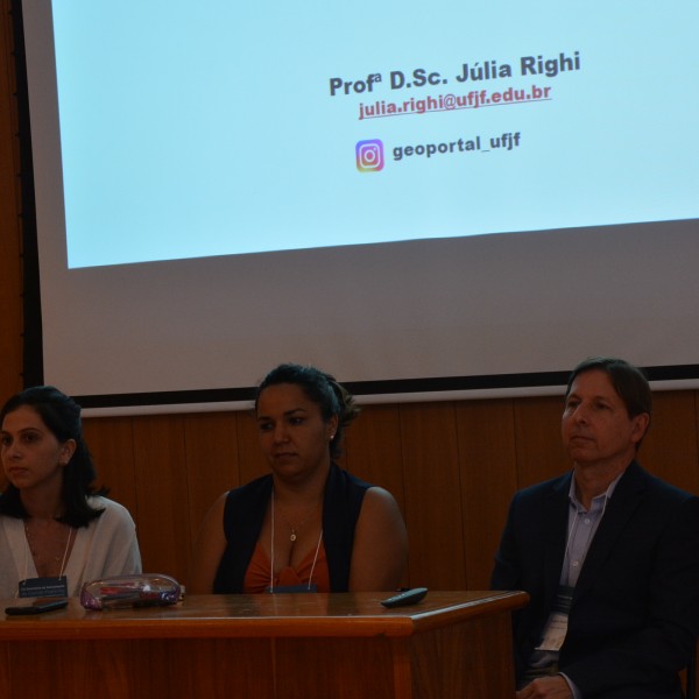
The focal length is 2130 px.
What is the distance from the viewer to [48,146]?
23.3ft

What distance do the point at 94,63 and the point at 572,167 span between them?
72.6 inches

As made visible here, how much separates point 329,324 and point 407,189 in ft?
1.67

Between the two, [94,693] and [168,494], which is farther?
[168,494]

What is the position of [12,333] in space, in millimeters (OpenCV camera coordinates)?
(-1153, -54, 7291)

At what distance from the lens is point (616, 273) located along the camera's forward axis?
19.4ft

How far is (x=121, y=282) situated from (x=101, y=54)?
2.46 ft

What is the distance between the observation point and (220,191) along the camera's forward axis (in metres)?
6.64

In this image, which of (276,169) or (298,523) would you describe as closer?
(298,523)

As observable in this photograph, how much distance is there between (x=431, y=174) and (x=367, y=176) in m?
0.22

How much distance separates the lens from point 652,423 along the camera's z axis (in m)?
6.02

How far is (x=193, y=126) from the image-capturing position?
671 cm

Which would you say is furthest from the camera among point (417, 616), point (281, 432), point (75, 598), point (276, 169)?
point (276, 169)

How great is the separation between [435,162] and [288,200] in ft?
1.76

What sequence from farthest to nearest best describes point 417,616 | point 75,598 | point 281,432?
point 281,432, point 75,598, point 417,616

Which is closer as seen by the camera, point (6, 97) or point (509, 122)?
point (509, 122)

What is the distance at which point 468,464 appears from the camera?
251 inches

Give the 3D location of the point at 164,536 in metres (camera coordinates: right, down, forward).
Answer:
(-0.61, 0.62, 7.01)

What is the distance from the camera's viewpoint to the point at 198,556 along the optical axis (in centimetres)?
541

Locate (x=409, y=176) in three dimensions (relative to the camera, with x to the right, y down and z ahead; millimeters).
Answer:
(176, -507, 6249)

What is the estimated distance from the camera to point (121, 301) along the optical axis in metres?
6.92

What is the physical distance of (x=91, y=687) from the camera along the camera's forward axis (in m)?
3.68

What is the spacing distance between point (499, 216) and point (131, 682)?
276 cm
